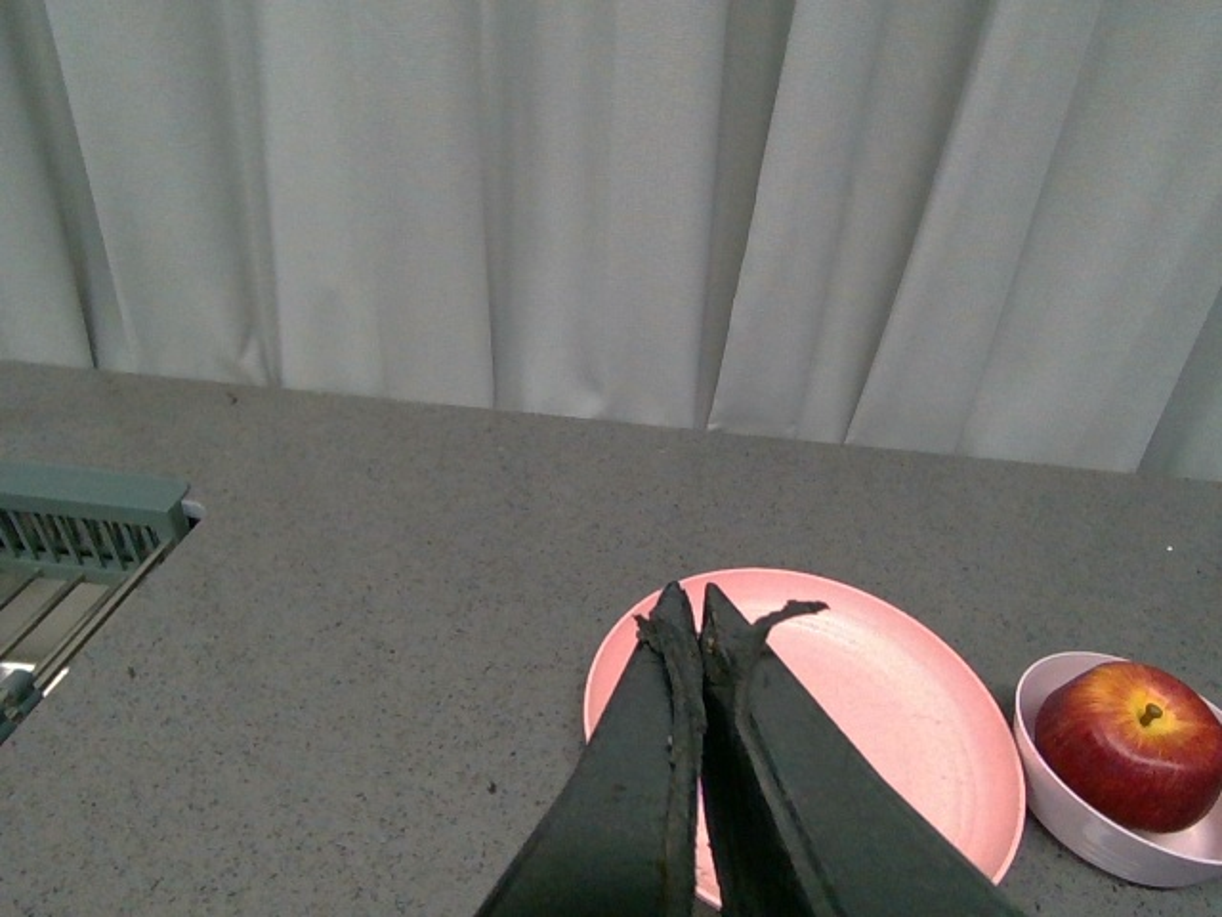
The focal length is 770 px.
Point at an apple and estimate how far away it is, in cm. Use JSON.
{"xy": [1127, 734], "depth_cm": 36.3}
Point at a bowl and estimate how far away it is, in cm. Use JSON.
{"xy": [1186, 858], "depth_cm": 33.6}
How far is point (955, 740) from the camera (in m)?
0.416
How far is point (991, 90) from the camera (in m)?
0.528
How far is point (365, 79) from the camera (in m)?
0.581
